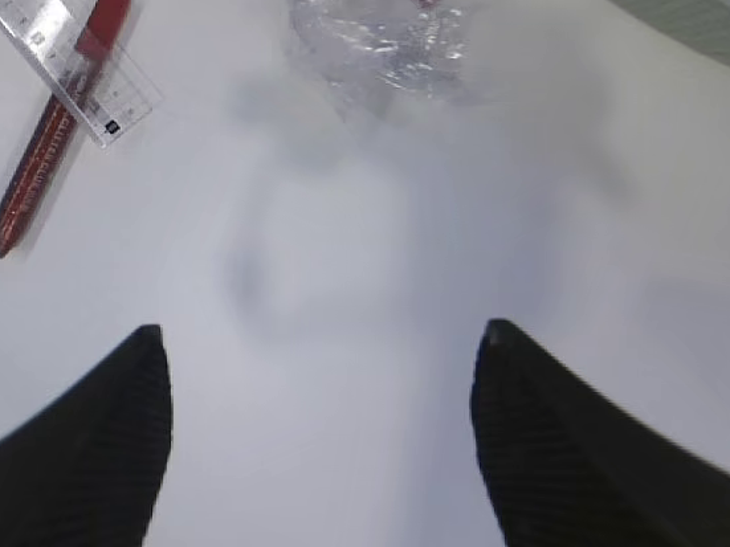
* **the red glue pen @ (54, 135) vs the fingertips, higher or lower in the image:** Higher.
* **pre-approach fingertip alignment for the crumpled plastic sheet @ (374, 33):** Right: 0.030 m, up: 0.020 m.
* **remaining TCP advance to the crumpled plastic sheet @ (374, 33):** 0.208 m.
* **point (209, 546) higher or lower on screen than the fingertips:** Lower.
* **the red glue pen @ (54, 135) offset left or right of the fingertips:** Left: 0.114 m.
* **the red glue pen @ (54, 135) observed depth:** 0.291 m.
